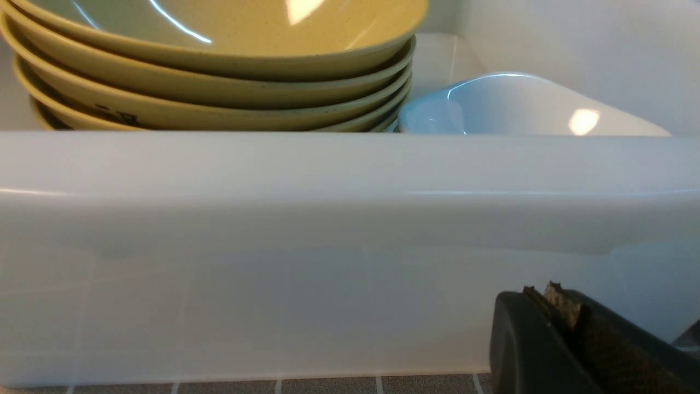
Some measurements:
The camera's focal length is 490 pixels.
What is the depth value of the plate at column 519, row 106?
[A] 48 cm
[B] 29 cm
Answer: B
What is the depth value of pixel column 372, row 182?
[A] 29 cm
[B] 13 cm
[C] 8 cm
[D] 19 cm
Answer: B
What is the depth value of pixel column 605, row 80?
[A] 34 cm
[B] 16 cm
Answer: A
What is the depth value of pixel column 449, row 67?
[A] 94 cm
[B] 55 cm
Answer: B
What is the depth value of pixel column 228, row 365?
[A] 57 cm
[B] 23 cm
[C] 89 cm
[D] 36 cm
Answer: B
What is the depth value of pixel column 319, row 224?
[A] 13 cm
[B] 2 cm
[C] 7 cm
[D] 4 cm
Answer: A
